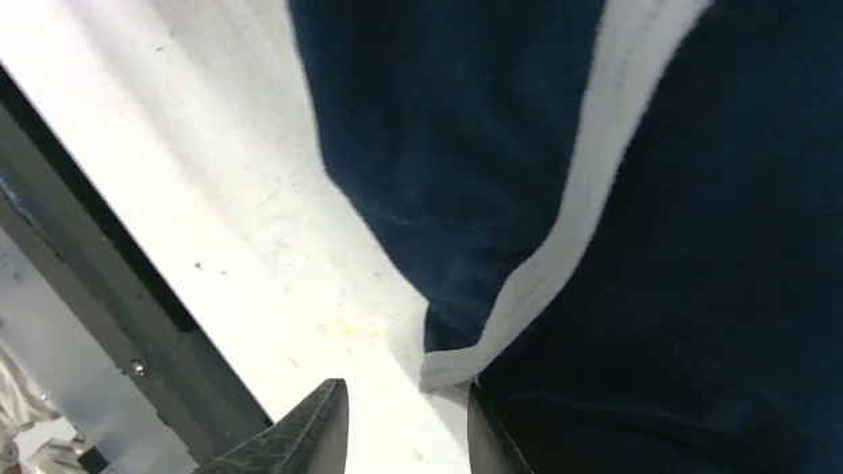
Query: Does the navy fabric at (705, 358) lie closer than 130 mm to the tips of the claw?
A. No
B. Yes
Result: B.
